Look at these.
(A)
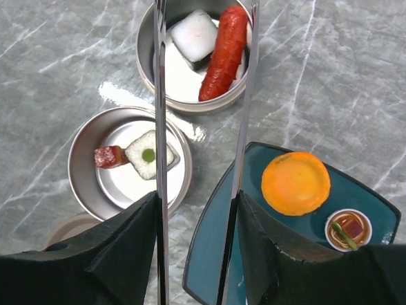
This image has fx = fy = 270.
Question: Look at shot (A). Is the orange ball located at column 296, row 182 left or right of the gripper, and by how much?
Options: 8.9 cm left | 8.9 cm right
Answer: 8.9 cm right

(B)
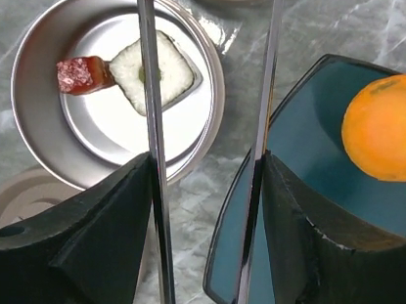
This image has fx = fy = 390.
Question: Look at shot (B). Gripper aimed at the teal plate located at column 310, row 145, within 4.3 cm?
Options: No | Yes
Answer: No

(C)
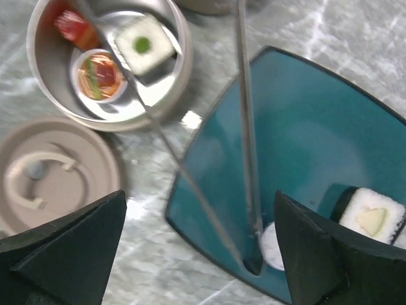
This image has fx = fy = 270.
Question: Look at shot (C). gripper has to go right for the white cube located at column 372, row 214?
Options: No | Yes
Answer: Yes

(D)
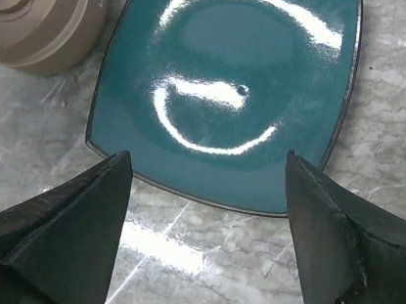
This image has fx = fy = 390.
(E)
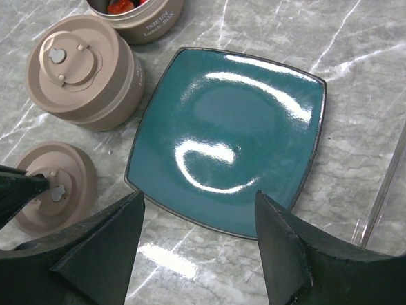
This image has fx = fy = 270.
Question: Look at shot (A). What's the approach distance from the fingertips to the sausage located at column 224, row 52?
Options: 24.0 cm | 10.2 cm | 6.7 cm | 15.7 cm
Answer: 15.7 cm

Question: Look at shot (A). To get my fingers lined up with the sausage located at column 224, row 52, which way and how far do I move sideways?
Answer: 2.0 cm right.

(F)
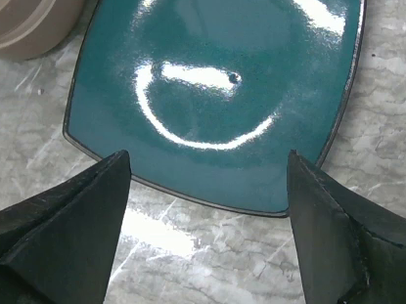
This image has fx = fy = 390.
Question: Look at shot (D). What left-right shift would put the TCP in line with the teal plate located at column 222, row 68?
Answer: 0.6 cm right.

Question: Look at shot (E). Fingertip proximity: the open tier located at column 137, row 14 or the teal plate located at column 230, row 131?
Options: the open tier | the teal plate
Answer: the teal plate

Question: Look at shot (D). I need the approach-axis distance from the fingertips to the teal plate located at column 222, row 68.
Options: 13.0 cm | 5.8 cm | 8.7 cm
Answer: 13.0 cm

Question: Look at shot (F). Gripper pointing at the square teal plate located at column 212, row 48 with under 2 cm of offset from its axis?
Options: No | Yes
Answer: No

